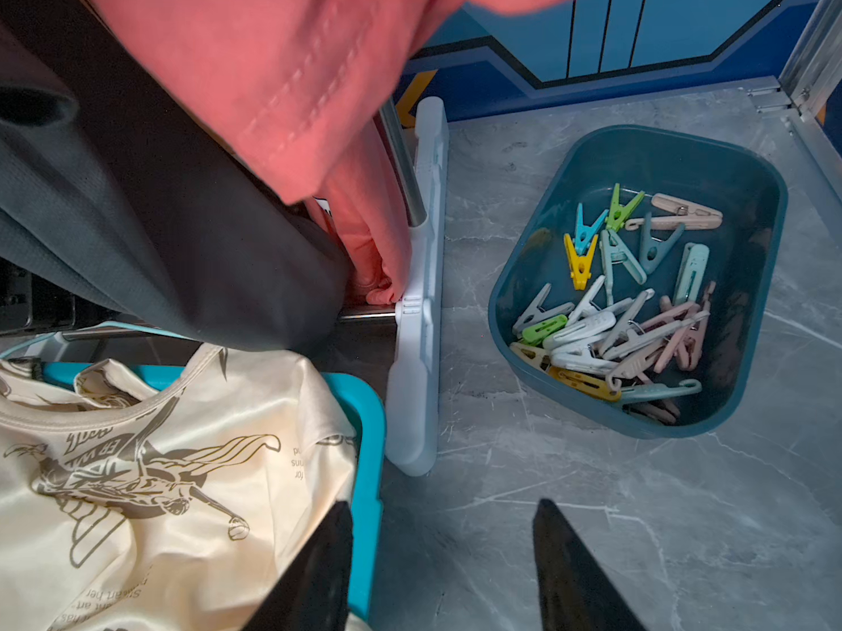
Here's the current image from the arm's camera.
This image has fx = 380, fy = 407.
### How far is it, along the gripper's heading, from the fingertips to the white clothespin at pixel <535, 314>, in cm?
~22.8 centimetres

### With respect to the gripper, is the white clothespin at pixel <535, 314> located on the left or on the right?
right

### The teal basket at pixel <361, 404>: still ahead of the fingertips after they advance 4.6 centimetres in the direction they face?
yes

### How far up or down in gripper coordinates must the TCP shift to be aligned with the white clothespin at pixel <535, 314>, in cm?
down by 6.7 centimetres

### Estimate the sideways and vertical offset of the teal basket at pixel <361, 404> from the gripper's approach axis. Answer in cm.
left by 4.9 centimetres and down by 6.1 centimetres

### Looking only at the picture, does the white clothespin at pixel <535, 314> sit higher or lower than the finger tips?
higher

